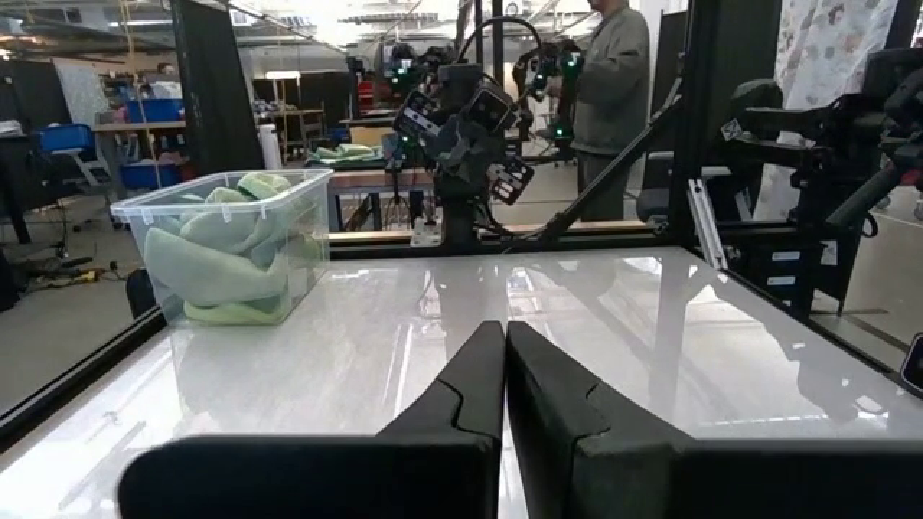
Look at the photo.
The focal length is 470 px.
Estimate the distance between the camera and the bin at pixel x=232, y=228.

0.524 meters

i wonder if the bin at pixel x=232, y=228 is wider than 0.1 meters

yep

